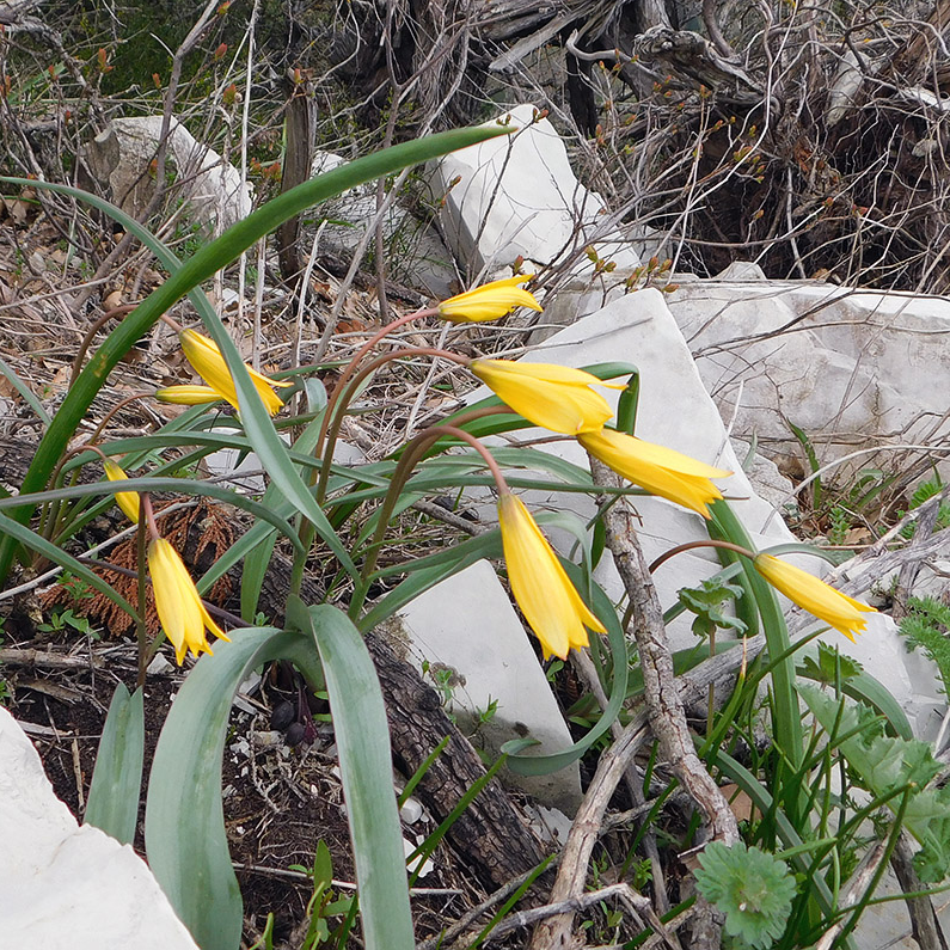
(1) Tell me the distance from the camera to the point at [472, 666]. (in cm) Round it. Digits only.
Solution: 38
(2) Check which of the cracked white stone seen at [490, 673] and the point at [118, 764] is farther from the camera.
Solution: cracked white stone seen at [490, 673]
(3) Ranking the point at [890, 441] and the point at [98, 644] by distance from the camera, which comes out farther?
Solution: point at [890, 441]
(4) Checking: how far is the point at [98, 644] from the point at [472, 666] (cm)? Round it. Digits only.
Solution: 10
